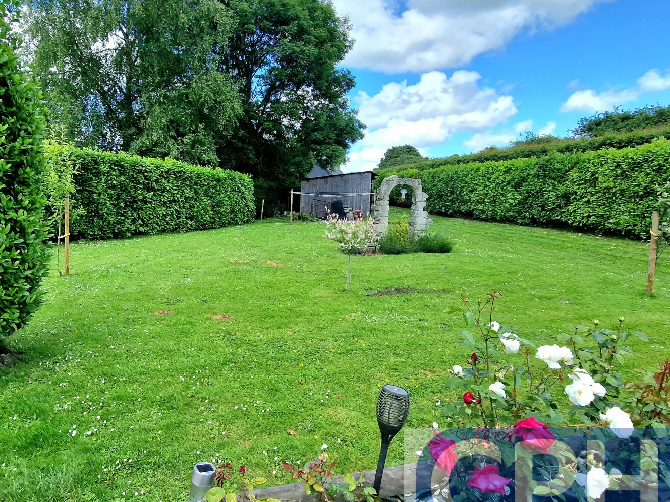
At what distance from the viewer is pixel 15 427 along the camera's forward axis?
247 cm

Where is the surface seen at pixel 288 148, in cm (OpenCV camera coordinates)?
(-310, -648, 2442)

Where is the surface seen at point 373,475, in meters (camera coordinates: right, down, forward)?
(0.17, 1.11, 2.07)

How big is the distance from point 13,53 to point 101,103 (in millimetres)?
16887

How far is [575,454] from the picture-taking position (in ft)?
6.40

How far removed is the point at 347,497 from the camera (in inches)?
67.1

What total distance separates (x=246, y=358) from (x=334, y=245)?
8.19 metres

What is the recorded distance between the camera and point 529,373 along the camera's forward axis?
214 centimetres

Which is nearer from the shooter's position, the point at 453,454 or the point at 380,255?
the point at 453,454

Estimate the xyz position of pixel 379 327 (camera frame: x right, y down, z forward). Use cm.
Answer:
(49, 93, 502)

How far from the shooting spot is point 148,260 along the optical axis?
847 cm

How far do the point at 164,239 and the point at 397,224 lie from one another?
727cm

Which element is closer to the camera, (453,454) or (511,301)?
(453,454)

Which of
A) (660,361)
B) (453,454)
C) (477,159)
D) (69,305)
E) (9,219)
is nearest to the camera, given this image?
(453,454)

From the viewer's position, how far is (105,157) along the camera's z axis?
10930mm

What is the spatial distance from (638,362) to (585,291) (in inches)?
129

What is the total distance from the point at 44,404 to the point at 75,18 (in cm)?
1803

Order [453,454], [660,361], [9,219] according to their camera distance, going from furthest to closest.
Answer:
1. [660,361]
2. [9,219]
3. [453,454]

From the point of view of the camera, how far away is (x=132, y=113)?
17.5 meters

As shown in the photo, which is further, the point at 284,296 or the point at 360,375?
the point at 284,296

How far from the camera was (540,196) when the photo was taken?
50.1 ft

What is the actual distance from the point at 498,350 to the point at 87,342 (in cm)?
387

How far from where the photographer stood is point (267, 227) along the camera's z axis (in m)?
17.8
